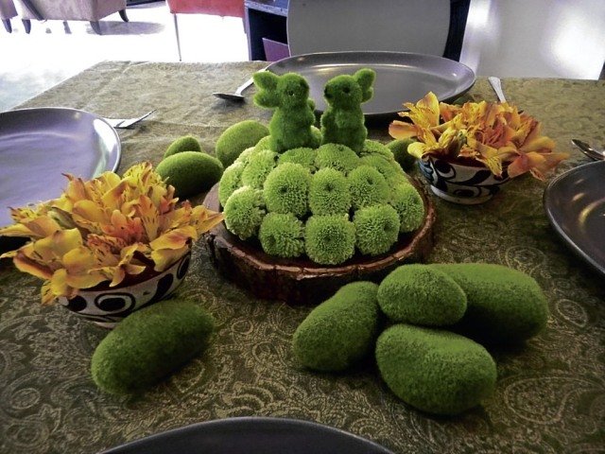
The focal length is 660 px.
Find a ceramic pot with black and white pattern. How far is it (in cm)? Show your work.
Position in the image: (127, 295)
Endpoints: (76, 313), (188, 270)
Apparent span = sqrt((188 - 76)**2 + (313 - 270)**2) = 120 px
True span ~ 10.4 cm
Distance = focal length * true span / apparent span = 660 * 10.4 / 120 = 57.2 cm
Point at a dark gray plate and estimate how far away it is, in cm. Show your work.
Position in the image: (388, 78)
Endpoints: (267, 68), (474, 81)
Apparent span = sqrt((474 - 267)**2 + (81 - 68)**2) = 207 px
True span ~ 34.2 cm
Distance = focal length * true span / apparent span = 660 * 34.2 / 207 = 109.0 cm
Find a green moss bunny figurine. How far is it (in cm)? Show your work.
Position in the image: (347, 109)
Endpoints: (339, 143), (360, 69)
Apparent span = sqrt((360 - 339)**2 + (143 - 69)**2) = 77 px
True span ~ 7.4 cm
Distance = focal length * true span / apparent span = 660 * 7.4 / 77 = 63.4 cm
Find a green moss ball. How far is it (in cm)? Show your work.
Position in the image: (150, 345)
Endpoints: (93, 379), (207, 312)
Apparent span = sqrt((207 - 93)**2 + (379 - 312)**2) = 132 px
True span ~ 10.8 cm
Distance = focal length * true span / apparent span = 660 * 10.8 / 132 = 54.0 cm
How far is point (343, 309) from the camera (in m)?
0.54
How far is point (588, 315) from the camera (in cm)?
62.0
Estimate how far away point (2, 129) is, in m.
0.94
